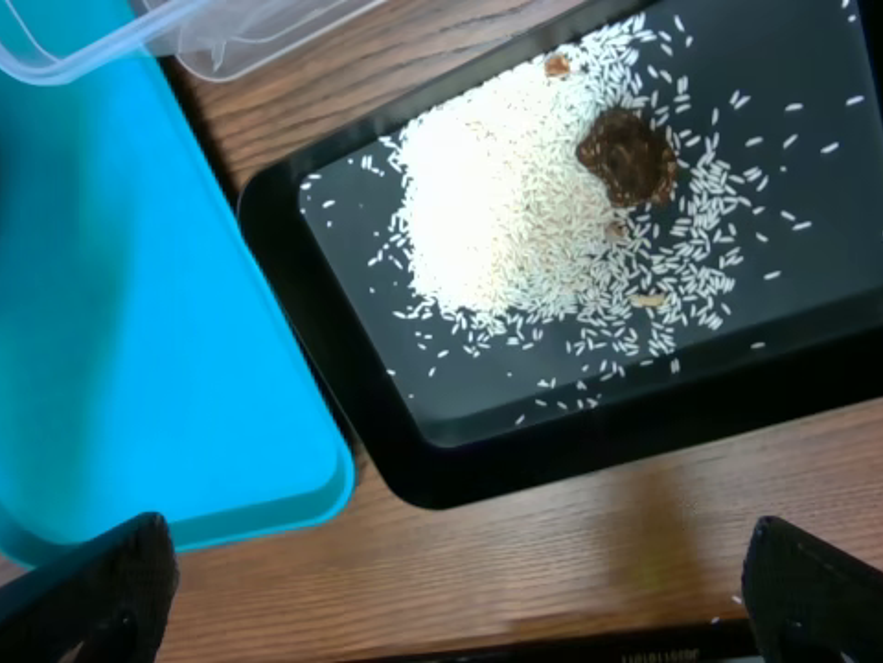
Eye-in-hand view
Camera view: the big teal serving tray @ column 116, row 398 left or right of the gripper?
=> left
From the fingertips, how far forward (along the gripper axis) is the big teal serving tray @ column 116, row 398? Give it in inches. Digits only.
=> 9.5
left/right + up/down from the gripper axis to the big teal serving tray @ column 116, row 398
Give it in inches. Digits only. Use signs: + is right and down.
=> (-8.3, 4.7)
